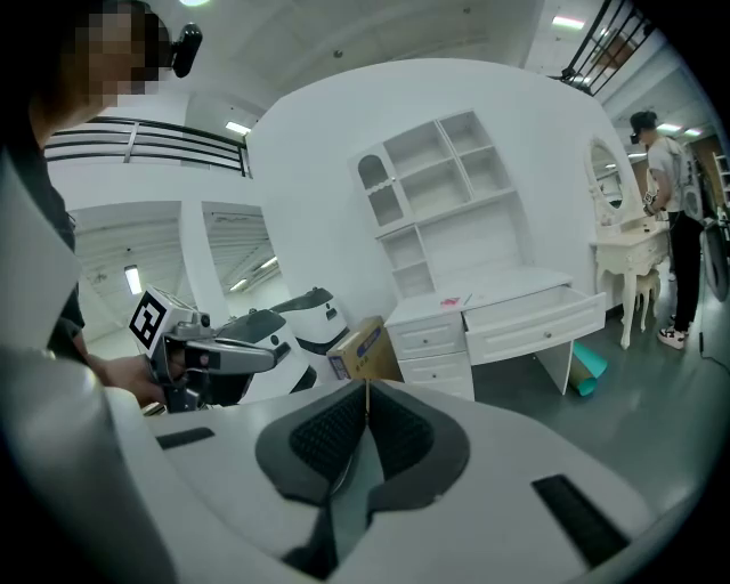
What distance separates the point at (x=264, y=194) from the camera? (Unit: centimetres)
186.5 centimetres

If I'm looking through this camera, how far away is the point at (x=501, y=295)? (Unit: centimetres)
69.9 centimetres

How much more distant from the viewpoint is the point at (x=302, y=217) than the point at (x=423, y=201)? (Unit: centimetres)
47.8 centimetres

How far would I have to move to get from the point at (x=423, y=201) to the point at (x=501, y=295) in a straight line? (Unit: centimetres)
92.5 centimetres

